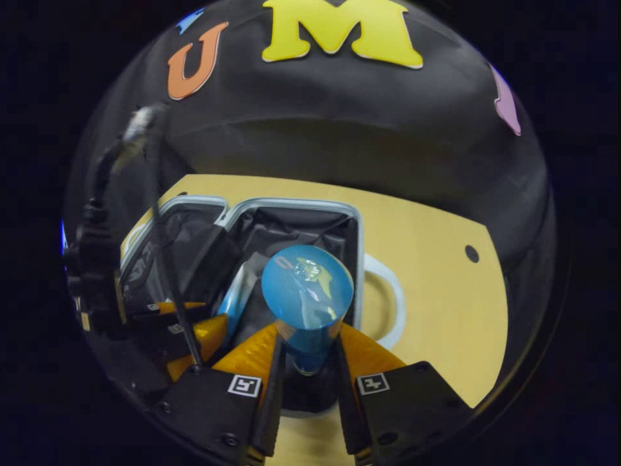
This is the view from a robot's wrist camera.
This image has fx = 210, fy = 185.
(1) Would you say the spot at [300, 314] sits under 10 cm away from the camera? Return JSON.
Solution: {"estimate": true}
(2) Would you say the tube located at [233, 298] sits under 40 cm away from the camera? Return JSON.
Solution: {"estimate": true}
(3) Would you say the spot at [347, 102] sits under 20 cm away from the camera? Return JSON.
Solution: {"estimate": false}
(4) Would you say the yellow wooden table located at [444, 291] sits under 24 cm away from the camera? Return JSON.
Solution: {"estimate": false}
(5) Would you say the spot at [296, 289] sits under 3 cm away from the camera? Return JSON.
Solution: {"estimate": false}
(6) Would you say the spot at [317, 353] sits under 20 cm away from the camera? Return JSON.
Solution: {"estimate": true}
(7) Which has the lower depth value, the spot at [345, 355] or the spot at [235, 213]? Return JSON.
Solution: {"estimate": "spot at [345, 355]"}
